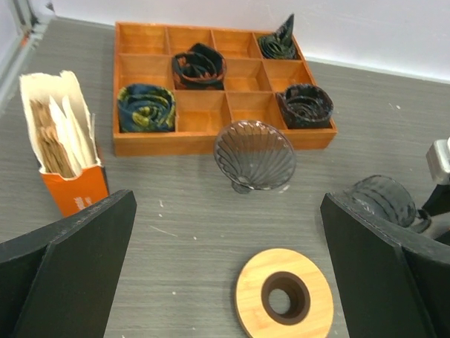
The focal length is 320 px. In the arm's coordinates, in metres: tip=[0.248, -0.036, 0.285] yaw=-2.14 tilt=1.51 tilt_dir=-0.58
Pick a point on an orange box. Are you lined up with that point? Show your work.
Orange box: at (59, 119)
Spot straight below the gripper: (179, 317)
Error right in the picture: about -0.158 m
Error up in the picture: about 0.172 m
Picture right, in the arm's axes = (cos(yaw), sin(yaw)) = (cos(-2.14), sin(-2.14)) = (-0.539, -0.842)
Picture up, in the arm's axes = (-sin(yaw), cos(yaw)) = (0.842, -0.539)
Move = error right * picture right + error up * picture up = -0.158 * (-0.539, -0.842) + 0.172 * (0.842, -0.539) = (0.230, 0.040) m
New position = tip + move = (0.248, -0.036) + (0.230, 0.040) = (0.478, 0.004) m
Length of the move = sqrt(0.230^2 + 0.040^2) = 0.233 m
Lined up (within 0.02 m)? 0.233 >= 0.02, so no
